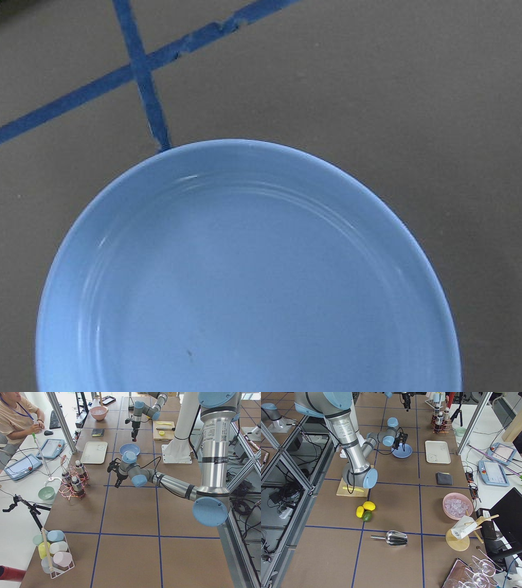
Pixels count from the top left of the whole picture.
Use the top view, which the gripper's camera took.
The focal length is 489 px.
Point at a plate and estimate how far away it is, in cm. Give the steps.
Position in the image: (234, 323)
Endpoints: (40, 311), (449, 311)
Apparent size = 449 - 40 = 409 px
True size: about 19.5 cm
Distance = focal length * true size / apparent size = 489 * 19.5 / 409 = 23.3 cm
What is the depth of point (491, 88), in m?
0.212
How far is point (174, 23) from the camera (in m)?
0.258
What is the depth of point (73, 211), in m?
0.276
